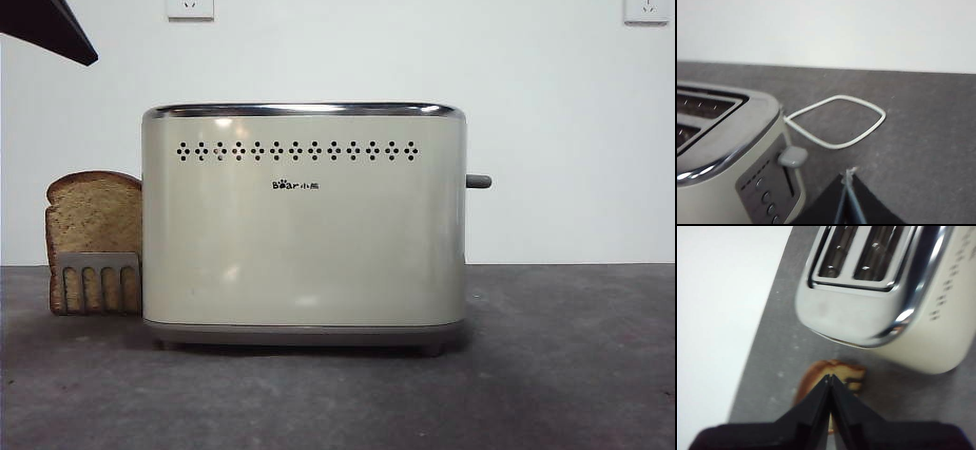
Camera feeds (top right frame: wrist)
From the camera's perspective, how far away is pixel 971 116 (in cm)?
54.3

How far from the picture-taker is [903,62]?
73.0cm

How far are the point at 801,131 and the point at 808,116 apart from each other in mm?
63

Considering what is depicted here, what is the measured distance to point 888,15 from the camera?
67.7 centimetres

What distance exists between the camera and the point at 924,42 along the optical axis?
678 millimetres

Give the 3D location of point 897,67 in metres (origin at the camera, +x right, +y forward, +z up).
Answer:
(0.188, 0.745, 0.117)

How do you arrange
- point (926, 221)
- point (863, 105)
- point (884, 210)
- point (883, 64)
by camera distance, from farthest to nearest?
point (883, 64) > point (863, 105) > point (926, 221) > point (884, 210)

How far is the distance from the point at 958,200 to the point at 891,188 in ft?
0.321

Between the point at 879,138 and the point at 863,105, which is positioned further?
the point at 863,105

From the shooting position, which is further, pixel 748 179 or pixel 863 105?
pixel 863 105

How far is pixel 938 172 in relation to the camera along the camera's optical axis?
43.7 cm

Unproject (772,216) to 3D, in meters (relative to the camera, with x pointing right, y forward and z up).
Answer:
(-0.062, 0.328, -0.121)

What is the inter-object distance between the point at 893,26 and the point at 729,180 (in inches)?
22.03

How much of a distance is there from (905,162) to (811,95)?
32.1 cm

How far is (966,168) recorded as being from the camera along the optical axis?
1.424 ft

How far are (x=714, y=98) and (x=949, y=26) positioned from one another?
0.528 m

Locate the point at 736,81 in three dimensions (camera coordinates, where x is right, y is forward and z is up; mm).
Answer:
(-254, 836, 87)

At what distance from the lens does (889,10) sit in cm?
67.0

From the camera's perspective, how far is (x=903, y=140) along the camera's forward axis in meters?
0.514

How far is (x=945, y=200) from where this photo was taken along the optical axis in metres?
0.391

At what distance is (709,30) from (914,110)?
0.688 meters

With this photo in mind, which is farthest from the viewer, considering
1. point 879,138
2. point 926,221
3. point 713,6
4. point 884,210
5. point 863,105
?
point 713,6

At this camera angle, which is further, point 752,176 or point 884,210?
point 752,176
